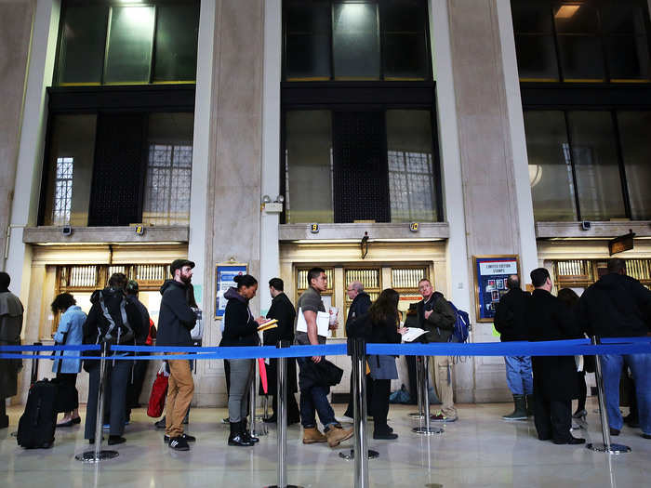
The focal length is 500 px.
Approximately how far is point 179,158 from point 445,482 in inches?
298

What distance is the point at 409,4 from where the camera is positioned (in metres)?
10.3

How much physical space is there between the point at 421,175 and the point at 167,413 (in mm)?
6321

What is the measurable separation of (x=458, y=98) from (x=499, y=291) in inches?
143

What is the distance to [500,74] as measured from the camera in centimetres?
938

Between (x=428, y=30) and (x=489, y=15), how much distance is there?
3.95ft

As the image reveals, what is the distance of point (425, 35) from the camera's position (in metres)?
10.1

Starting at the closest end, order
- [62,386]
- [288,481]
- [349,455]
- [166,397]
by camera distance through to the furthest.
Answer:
[288,481]
[349,455]
[62,386]
[166,397]

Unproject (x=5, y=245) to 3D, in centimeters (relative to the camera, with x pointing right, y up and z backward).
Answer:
(-556, -3, -865)

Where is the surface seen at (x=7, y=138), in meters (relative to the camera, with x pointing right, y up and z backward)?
(-5.78, 1.93, -9.06)

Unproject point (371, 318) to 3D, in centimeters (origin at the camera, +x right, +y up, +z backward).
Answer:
(49, -80, -533)

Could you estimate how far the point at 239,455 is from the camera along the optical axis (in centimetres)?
462

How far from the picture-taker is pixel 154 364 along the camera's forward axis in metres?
8.08

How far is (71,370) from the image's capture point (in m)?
5.68

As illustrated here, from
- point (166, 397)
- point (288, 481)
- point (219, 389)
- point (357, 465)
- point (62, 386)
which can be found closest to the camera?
point (357, 465)

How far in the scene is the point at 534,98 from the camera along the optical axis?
970cm

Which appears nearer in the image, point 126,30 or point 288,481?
point 288,481

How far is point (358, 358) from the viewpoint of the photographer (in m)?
3.17

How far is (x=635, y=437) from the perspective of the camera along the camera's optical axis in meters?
5.18

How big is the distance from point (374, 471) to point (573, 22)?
10105mm

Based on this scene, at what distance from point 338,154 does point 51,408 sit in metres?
6.35

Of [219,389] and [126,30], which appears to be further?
[126,30]

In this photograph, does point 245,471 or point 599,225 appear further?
point 599,225
